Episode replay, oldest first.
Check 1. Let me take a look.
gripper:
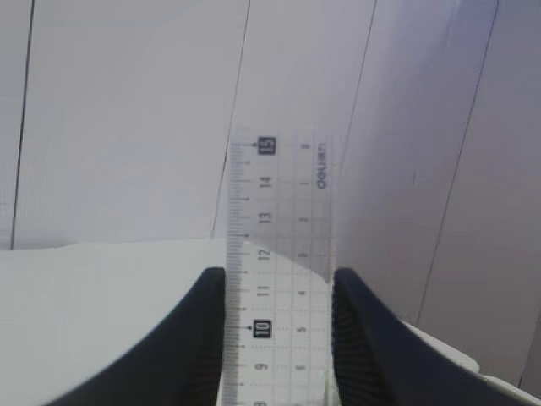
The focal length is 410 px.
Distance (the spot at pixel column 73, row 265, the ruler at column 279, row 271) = 65.2 cm
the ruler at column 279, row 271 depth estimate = 11.5 cm
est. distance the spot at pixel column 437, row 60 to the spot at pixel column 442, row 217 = 56.9 cm
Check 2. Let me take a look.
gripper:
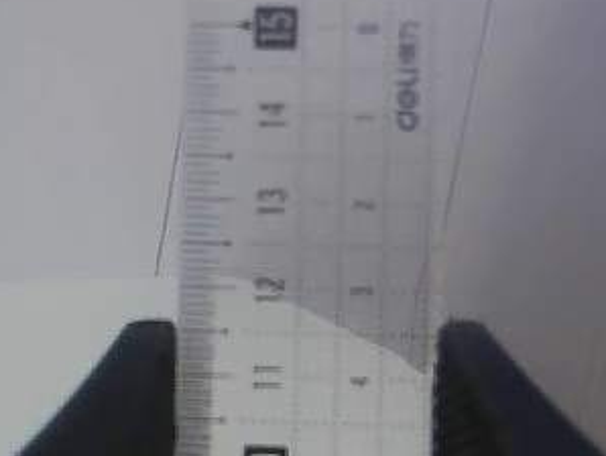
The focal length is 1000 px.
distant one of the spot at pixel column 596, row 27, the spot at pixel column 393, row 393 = the spot at pixel column 596, row 27
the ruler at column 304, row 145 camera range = 11.5 cm
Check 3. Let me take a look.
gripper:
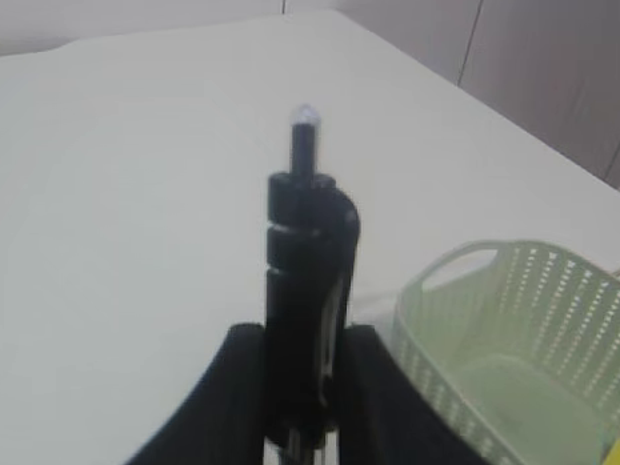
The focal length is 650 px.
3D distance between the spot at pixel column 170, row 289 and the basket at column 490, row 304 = 23.1 cm
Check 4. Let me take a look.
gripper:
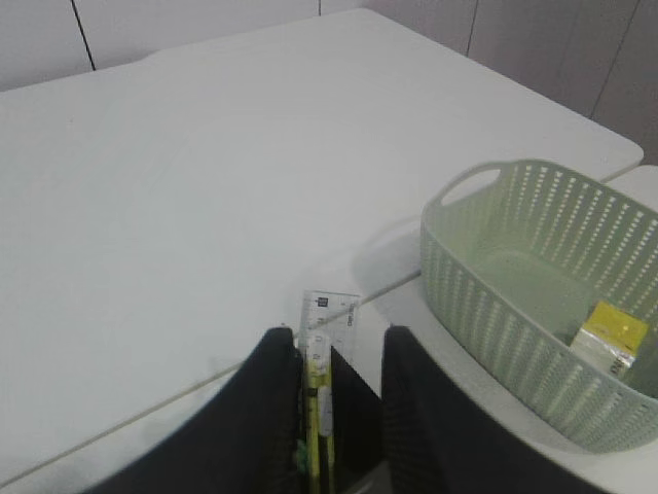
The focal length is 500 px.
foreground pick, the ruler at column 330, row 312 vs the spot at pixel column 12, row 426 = the ruler at column 330, row 312
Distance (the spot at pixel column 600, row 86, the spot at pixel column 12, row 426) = 172.6 cm
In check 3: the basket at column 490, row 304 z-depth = 45.8 cm
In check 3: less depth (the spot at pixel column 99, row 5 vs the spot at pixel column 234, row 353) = the spot at pixel column 234, row 353
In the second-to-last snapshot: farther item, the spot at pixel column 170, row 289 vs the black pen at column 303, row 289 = the spot at pixel column 170, row 289
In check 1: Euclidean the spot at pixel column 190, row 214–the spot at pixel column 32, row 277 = 36.3 cm
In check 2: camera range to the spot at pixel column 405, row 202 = 11.7 cm
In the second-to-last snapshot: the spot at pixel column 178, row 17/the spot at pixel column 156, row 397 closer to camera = the spot at pixel column 156, row 397
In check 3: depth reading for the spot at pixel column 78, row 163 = 60.6 cm
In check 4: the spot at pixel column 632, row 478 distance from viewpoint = 32.1 cm
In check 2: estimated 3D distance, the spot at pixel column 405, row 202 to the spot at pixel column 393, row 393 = 2.2 cm
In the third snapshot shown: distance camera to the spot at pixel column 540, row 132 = 147.3 cm
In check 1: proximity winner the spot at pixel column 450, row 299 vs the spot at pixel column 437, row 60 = the spot at pixel column 437, row 60
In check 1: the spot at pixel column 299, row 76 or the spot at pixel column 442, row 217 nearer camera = the spot at pixel column 299, row 76
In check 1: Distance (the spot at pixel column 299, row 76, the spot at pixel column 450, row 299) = 104.0 cm
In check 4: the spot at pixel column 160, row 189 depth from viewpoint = 54.2 cm
